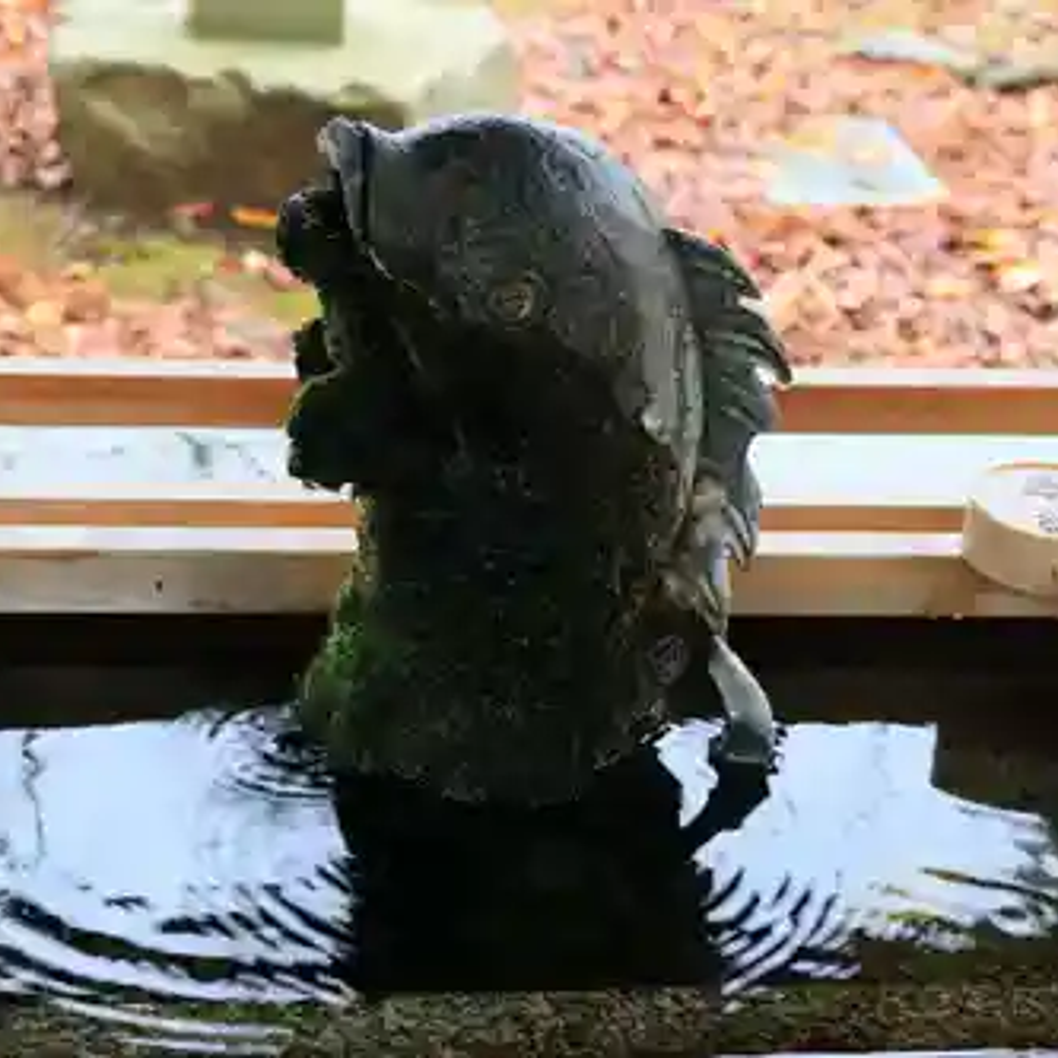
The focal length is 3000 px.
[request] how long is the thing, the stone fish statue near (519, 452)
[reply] Approximately 0.34m
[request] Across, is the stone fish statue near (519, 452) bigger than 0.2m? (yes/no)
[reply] Yes
